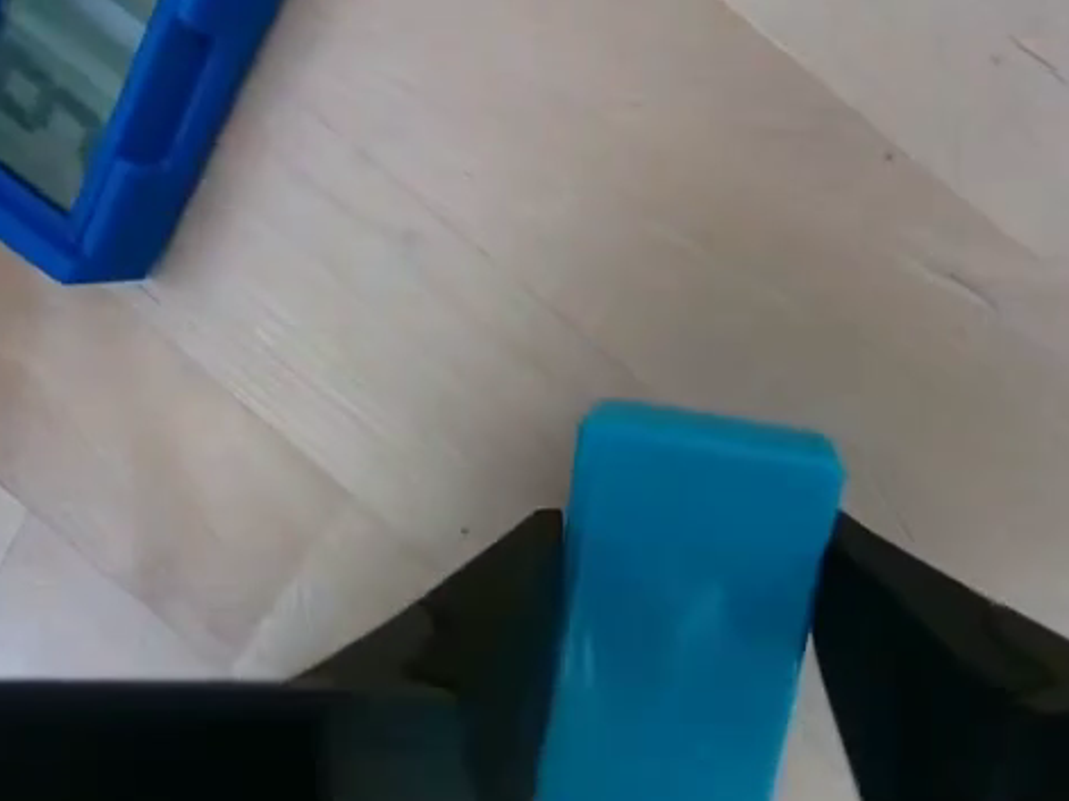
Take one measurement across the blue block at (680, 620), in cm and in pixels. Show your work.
True size ~ 3.0 cm
Edges: (568, 602), (803, 641)
Size in pixels = sqrt((803 - 568)**2 + (641 - 602)**2) = 238 px
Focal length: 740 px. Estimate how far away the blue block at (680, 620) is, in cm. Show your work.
Depth = focal length * true size / size in pixels = 740 * 3.0 / 238 = 9.3 cm
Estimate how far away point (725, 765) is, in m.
0.097
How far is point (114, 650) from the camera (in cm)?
11.8
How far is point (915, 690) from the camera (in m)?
0.072
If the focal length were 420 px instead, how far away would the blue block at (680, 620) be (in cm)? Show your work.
Depth = focal length * true size / size in pixels = 420 * 3.0 / 238 = 5.3 cm
